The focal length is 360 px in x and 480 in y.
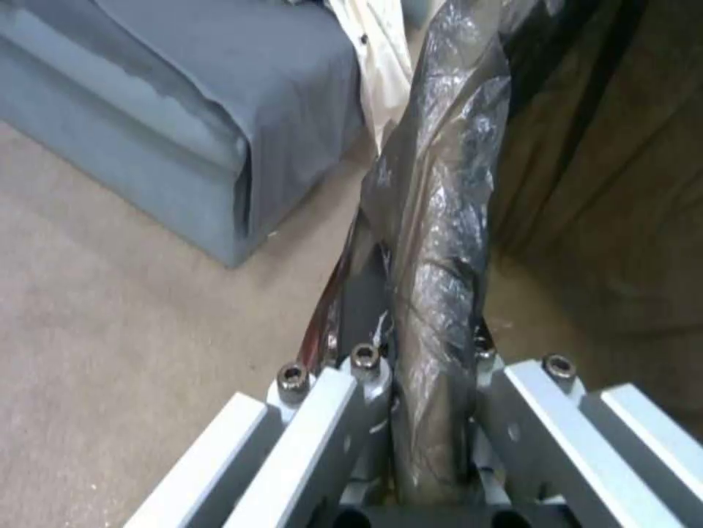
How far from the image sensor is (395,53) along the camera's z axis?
32.40 inches

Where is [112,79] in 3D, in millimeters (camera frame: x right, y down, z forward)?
(-374, -221, 552)

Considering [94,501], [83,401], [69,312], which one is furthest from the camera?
[69,312]

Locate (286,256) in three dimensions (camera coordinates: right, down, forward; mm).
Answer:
(-136, -20, 734)

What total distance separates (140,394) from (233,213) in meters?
0.232

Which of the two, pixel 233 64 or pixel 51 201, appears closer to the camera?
pixel 233 64

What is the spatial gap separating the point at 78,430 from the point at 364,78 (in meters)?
0.672

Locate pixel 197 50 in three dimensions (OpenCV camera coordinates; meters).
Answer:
(-0.228, -0.239, 0.521)

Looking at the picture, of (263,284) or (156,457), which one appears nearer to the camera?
(156,457)

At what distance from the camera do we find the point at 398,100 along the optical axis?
89.1cm

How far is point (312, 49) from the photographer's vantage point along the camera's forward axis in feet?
2.101

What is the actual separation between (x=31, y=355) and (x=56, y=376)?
1.86 inches

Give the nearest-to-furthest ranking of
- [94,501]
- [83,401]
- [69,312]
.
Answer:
[94,501] → [83,401] → [69,312]

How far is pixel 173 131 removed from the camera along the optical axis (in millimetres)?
544

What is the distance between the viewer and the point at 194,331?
0.583 m

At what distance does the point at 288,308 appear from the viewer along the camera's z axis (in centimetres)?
65.9

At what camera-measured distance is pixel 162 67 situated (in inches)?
19.92

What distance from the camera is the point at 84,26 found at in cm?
53.6

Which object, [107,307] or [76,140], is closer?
[107,307]

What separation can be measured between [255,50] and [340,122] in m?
0.226

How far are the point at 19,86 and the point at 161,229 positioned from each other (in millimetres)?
346

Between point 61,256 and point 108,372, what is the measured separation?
0.215 m

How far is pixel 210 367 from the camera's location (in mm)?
555
